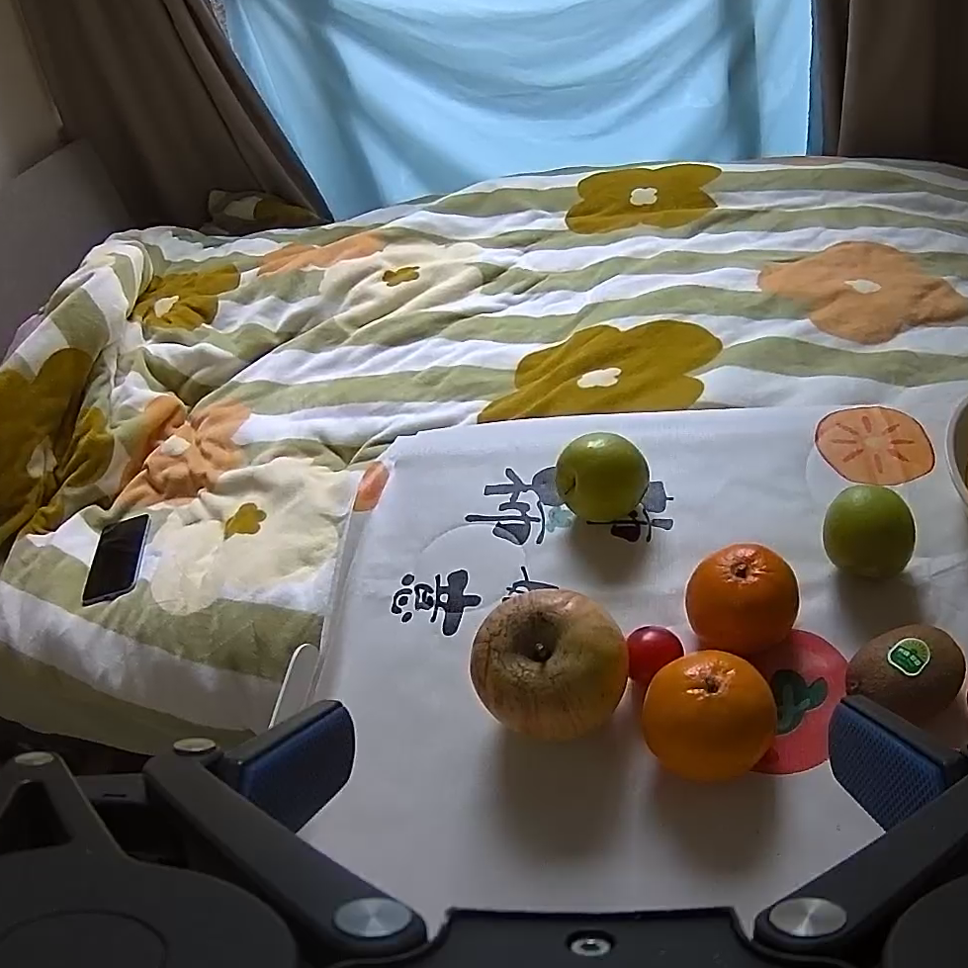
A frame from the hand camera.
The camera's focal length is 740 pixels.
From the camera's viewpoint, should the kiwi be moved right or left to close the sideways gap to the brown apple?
left
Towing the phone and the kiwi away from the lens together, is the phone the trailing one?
no
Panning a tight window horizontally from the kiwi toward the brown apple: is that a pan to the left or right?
left
